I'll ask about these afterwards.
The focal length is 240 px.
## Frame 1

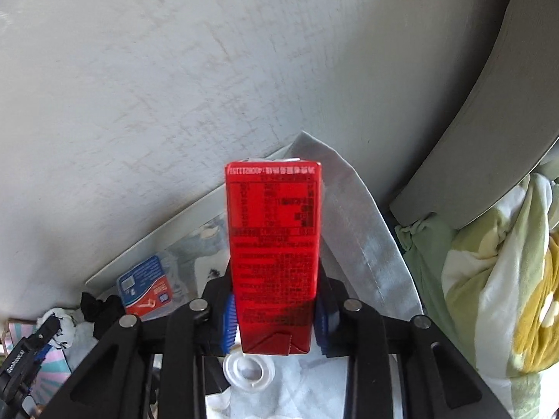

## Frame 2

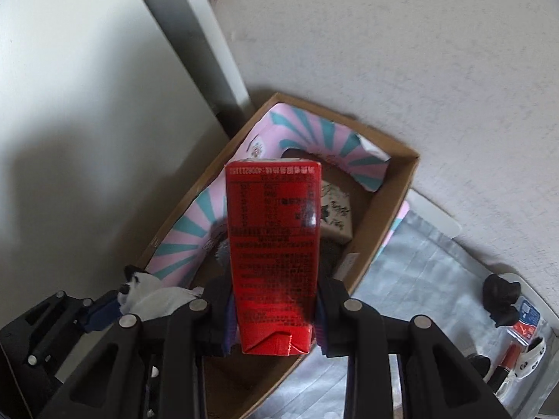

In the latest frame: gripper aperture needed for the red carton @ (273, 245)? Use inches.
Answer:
1.2 inches.
